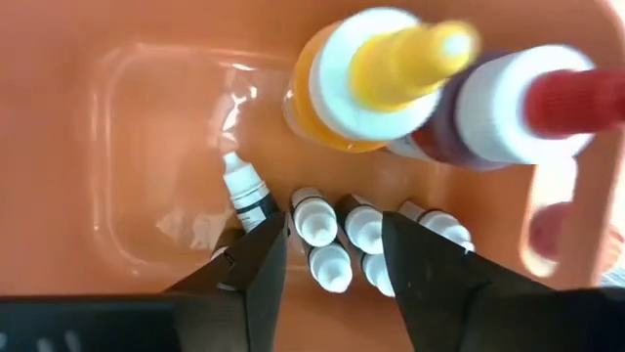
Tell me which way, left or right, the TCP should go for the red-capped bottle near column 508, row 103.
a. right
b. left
a. right
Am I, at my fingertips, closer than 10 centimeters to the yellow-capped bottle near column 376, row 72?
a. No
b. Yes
b. Yes
